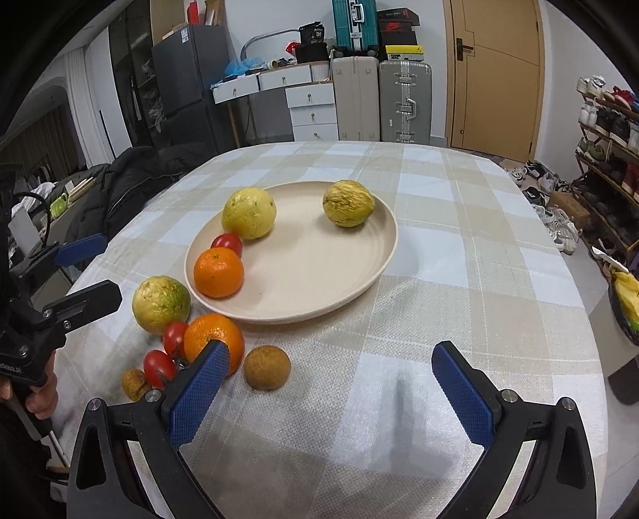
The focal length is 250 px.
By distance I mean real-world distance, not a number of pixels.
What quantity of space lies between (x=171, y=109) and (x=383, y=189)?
2.446 metres

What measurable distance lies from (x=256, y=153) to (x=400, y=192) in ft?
1.295

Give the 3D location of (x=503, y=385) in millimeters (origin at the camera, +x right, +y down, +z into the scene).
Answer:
(116, 74, 122)

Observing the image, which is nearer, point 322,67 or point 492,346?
point 492,346

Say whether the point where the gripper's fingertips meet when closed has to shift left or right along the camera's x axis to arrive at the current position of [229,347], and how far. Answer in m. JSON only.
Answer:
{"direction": "left", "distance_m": 0.063}

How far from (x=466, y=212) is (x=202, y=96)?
2.211 meters

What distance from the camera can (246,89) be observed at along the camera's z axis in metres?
1.394

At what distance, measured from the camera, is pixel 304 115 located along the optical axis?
1.562 metres

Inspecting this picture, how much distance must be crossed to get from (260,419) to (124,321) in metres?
0.186

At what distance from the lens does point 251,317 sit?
151mm

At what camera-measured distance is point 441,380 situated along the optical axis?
97 mm

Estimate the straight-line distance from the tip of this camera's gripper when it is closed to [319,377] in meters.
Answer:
0.033

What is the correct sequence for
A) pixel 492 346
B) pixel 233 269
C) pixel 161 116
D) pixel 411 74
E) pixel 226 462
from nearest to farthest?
1. pixel 226 462
2. pixel 492 346
3. pixel 233 269
4. pixel 411 74
5. pixel 161 116

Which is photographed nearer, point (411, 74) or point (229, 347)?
point (229, 347)

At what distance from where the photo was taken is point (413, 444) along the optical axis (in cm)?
10.9

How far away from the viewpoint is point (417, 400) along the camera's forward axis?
0.420ft

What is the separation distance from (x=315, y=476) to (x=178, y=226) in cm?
35.1

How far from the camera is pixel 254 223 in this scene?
22.4 cm

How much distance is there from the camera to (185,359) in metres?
0.141

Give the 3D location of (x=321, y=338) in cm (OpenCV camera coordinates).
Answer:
(-0.6, 4.3, 16.7)

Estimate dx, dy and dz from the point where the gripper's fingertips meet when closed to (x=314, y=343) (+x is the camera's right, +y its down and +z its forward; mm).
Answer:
(-12, 10, 34)

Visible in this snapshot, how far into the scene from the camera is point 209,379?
85 millimetres

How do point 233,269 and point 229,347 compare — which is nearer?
point 229,347

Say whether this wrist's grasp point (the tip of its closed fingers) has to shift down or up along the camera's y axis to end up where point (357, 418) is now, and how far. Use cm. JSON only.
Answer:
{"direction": "down", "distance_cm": 4.6}

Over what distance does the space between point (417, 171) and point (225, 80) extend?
2050mm

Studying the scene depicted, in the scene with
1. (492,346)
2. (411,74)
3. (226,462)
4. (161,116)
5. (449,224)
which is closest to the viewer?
(226,462)

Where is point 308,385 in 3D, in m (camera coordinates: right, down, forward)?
(-0.014, 0.068, 0.142)
